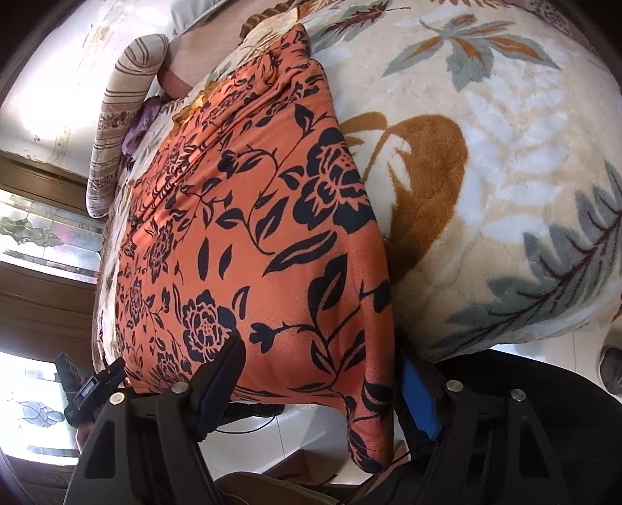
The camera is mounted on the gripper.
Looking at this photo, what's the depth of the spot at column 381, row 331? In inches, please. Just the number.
3.8
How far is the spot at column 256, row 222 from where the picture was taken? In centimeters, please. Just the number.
15.3
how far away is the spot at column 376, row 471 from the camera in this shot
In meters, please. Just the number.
0.096
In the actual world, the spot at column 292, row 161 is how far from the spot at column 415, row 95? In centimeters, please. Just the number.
9.6
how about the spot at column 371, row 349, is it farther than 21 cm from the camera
no
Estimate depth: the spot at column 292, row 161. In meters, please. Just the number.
0.144
